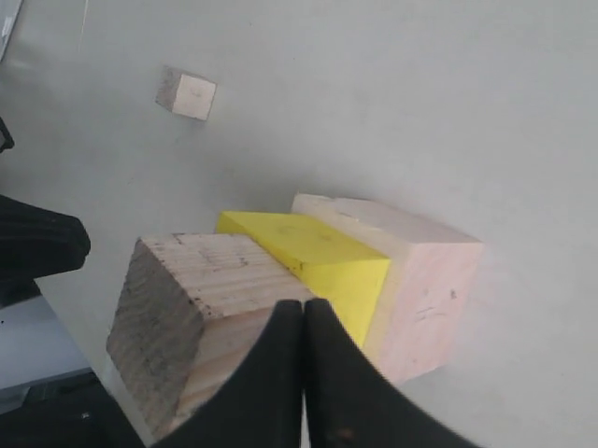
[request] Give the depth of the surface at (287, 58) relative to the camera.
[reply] I'd say 40.0 centimeters.
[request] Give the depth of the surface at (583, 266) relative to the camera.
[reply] I'd say 23.3 centimeters.
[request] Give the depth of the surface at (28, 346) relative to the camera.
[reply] I'd say 133.0 centimeters.
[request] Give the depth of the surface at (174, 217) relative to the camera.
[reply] I'd say 52.1 centimeters.
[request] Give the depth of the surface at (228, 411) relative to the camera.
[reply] I'd say 6.9 centimeters.
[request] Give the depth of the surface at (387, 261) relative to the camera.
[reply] I'd say 21.7 centimeters.
